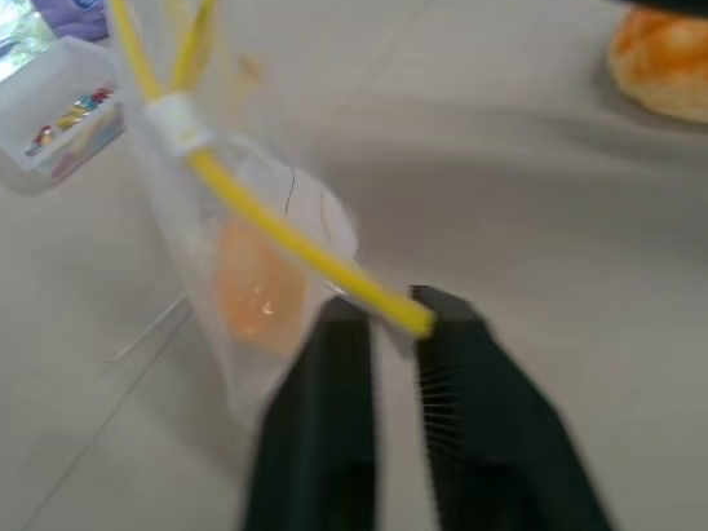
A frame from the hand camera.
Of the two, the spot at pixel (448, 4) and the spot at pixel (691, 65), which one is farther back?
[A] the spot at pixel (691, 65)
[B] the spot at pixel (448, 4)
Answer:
B
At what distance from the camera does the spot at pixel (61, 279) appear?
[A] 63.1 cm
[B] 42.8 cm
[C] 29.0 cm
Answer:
C
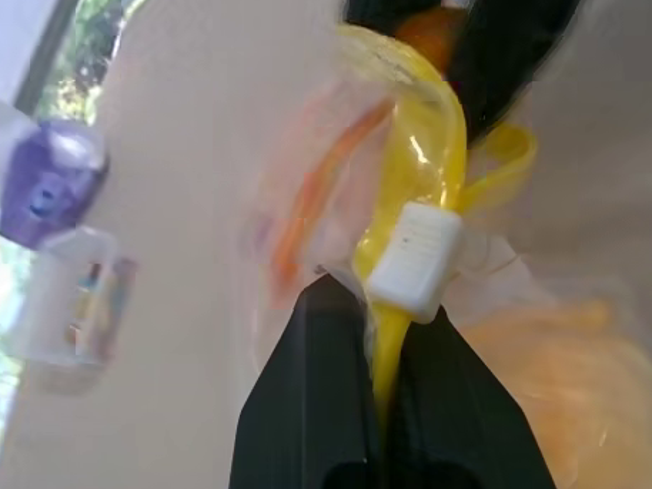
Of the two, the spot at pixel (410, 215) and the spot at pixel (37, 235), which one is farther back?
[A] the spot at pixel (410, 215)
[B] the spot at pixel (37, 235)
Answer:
B
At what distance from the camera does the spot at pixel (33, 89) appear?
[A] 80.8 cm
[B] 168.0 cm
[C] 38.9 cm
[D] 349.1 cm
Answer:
A
